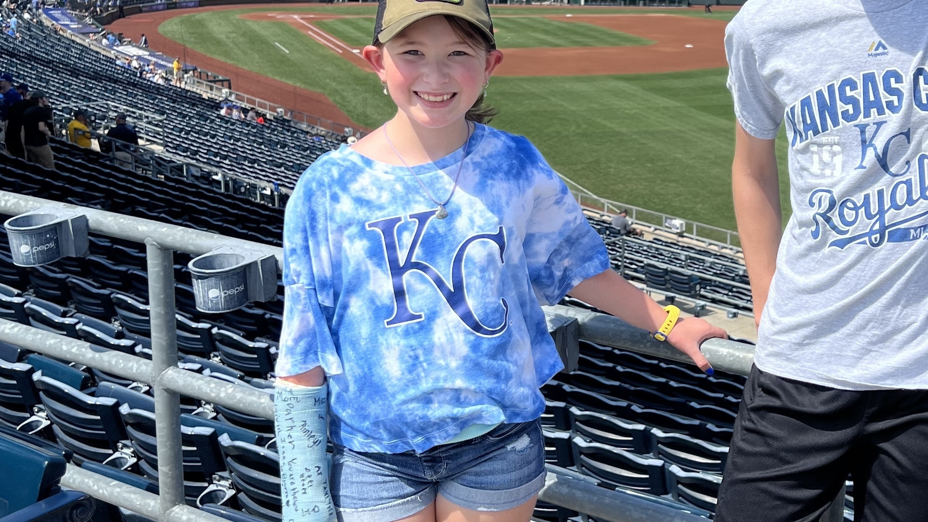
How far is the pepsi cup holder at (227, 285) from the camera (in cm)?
317.6
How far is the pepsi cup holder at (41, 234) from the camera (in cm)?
351.8
